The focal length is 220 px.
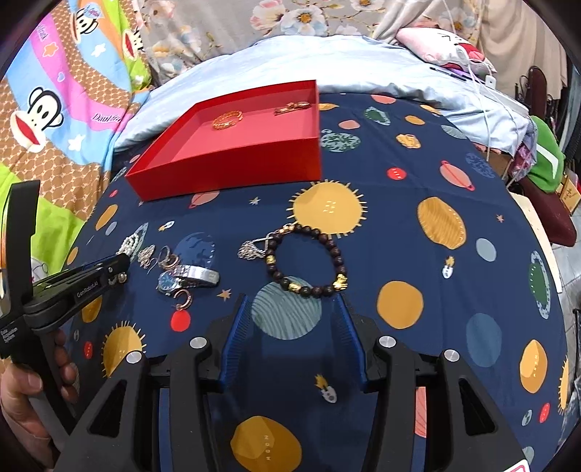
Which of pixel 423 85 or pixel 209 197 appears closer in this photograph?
pixel 209 197

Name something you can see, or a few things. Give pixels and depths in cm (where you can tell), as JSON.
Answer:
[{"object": "dark bead bracelet", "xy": [309, 261]}, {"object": "silver pendant", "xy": [251, 251], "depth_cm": 18.5}]

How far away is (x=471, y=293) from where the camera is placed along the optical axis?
130 mm

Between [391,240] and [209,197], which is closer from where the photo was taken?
[391,240]

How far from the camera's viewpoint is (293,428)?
4.11 inches

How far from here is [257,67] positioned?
20.44 inches

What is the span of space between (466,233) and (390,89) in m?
0.342

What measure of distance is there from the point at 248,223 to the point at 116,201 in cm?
27.1

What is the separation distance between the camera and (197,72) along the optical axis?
0.709 metres

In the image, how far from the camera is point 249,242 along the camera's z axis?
0.626 ft

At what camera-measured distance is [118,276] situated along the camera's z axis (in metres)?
0.188

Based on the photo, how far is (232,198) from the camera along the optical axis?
226 mm

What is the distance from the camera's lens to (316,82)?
299 mm

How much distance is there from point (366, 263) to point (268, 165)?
0.126m

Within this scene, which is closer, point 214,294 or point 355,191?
point 214,294

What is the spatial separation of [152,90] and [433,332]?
1.201m

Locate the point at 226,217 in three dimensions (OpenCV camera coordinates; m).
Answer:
(-0.064, -0.026, 0.212)

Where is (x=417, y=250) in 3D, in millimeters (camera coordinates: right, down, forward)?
(100, 5, 160)
